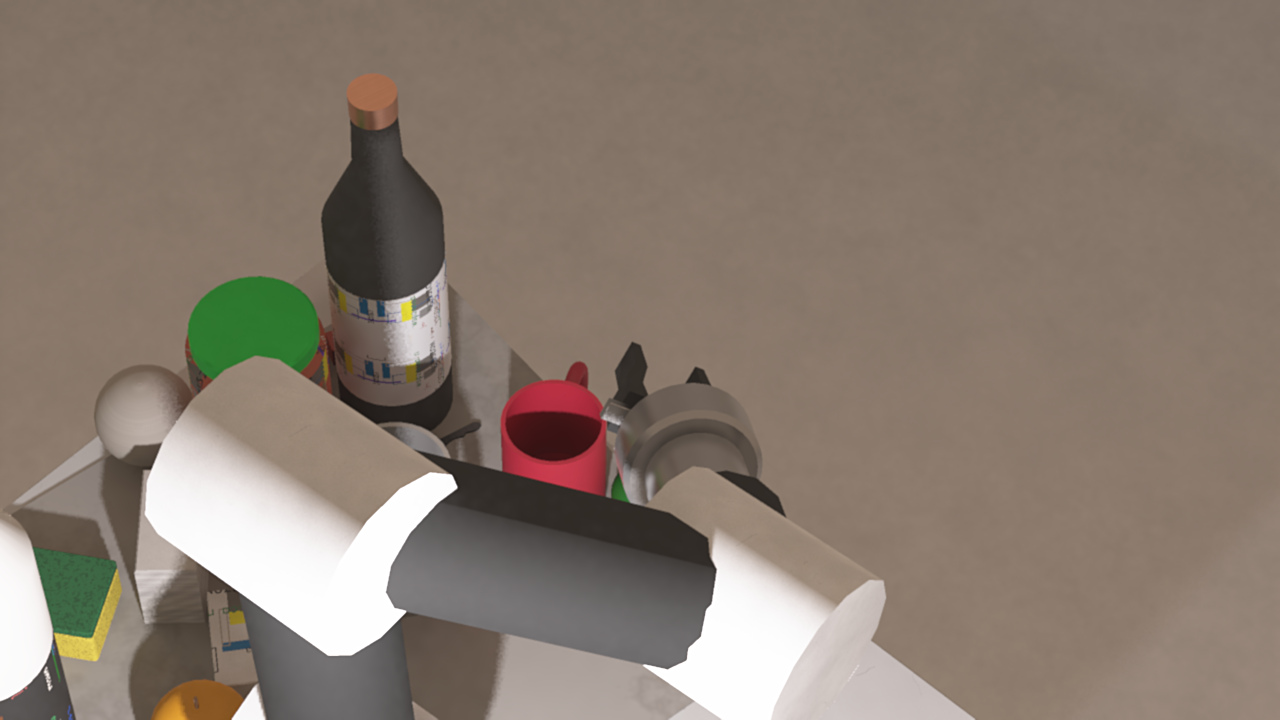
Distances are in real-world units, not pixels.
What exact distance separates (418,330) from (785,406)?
1155 millimetres

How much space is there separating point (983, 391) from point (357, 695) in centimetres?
156.2

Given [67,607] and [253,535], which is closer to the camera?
[253,535]

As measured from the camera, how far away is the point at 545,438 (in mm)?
2007

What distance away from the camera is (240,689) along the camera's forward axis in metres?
1.884

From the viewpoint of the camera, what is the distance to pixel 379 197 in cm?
185.9

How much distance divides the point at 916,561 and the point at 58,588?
121.3cm

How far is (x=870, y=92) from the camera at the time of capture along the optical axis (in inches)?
130.75

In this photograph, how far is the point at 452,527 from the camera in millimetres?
1505

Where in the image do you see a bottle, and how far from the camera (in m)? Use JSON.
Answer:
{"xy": [387, 272], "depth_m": 1.888}

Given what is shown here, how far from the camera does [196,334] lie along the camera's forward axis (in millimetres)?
1894

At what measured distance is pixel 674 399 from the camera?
170.9 centimetres

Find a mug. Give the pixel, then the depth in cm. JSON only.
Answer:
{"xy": [556, 433], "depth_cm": 200.3}

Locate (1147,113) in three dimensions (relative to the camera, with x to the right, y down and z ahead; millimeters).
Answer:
(549, -267, 3308)

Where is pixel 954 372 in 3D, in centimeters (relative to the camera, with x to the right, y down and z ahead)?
(31.8, 1.3, 309.0)

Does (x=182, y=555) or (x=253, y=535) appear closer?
(x=253, y=535)

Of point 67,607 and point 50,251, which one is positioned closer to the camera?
point 67,607

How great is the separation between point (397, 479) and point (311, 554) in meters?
0.055

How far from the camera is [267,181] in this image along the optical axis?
3.231 meters
